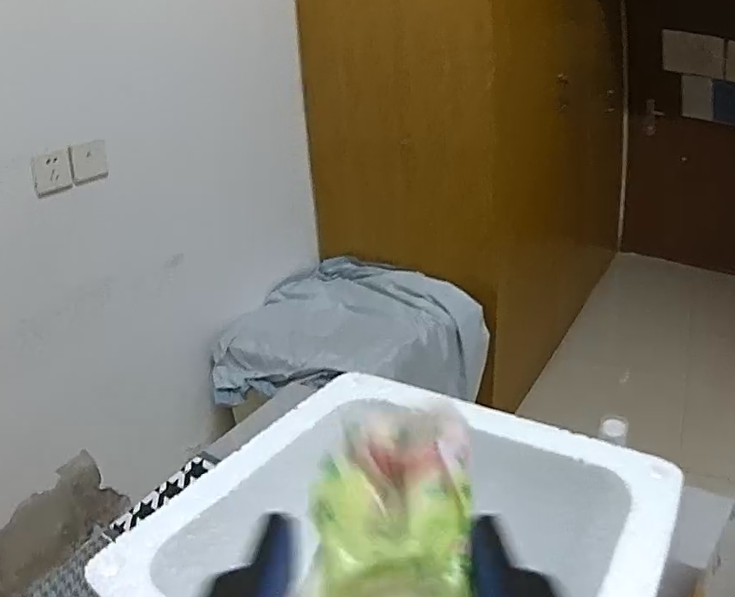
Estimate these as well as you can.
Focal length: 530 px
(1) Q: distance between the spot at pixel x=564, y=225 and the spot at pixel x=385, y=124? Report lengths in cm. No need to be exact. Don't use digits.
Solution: Ninety-six centimetres.
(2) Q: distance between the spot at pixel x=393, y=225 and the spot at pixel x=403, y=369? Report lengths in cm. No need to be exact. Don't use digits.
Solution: Forty-nine centimetres.
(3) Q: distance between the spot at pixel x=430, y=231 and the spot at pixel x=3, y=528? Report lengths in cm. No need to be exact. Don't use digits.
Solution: One hundred thirty-one centimetres.
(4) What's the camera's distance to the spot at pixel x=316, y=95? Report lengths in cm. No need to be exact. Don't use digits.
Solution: One hundred forty-eight centimetres.
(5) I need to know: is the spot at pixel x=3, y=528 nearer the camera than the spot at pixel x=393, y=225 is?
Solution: Yes.
